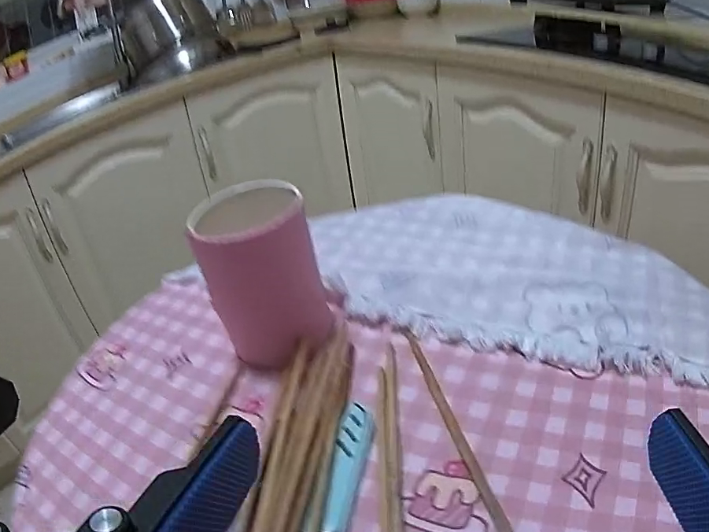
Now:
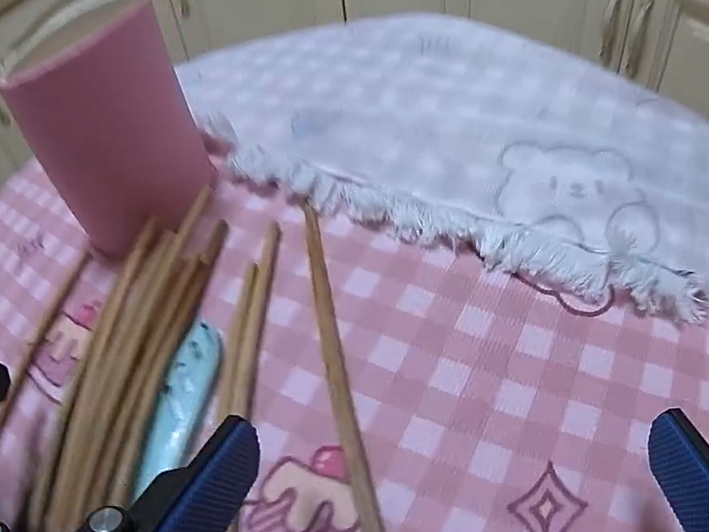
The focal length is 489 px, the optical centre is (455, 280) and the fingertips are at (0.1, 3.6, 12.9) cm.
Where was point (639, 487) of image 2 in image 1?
[635, 461]
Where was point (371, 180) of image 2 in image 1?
[445, 315]
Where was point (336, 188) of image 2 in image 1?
[425, 321]
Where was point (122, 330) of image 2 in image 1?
[300, 412]
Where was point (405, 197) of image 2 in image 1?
[470, 324]
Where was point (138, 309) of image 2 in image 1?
[309, 399]
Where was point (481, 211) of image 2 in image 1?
[518, 328]
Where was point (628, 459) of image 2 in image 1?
[626, 448]
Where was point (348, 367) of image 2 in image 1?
[457, 419]
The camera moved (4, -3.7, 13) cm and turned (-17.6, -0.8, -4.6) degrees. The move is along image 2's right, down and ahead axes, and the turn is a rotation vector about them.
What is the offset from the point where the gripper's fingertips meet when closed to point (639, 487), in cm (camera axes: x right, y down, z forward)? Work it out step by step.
Same point in image 1: (635, 461)
Lens distortion: significant, but it mostly cancels in the depth
Without the rotation = (635, 461) rotated by (17.6, 0.8, 4.6) degrees = (622, 317)
Shift in y = 317 − 487 = -170 px
Pixels from centre = 317 − 280 = 37 px
Depth = (focal length × move down − pixels from centre × move ahead) / shift = (489 × (-3.7) − 37 × 13) / (-170) = (-1809.3 − 481) / (-170) = -2290.3 / (-170) = 13.5 cm
Right of the camera ≈ 5.8 cm
Down from the camera ≈ 6.5 cm
Offset = (right, down, depth) − fingertips = (5.8, 6.5, 13.5) − (0.1, 3.6, 12.9) = (5.7, 2.9, 0.6) cm
Between the fingers? no
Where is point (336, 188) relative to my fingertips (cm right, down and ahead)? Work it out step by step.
Same point in image 1: (425, 321)
Lens distortion: small
Without the rotation = (425, 321) rotated by (17.6, 0.8, 4.6) degrees = (434, 167)
Shift in x = 434 − 336 = 98 px
Pixels from centre = 434 − 455 = -21 px
Depth = (focal length × move right − pixels from centre × move ahead) / shift = (489 × 4 − (-21) × 13) / 98 = (1956 − (-273)) / 98 = 2229 / 98 = 22.7 cm
Right of the camera ≈ -5.8 cm
Down from the camera ≈ -4.4 cm
Offset = (right, down, depth) − fingertips = (-5.8, -4.4, 22.7) − (0.1, 3.6, 12.9) = (-5.9, -8.0, 9.8) cm
Between the fingers? no
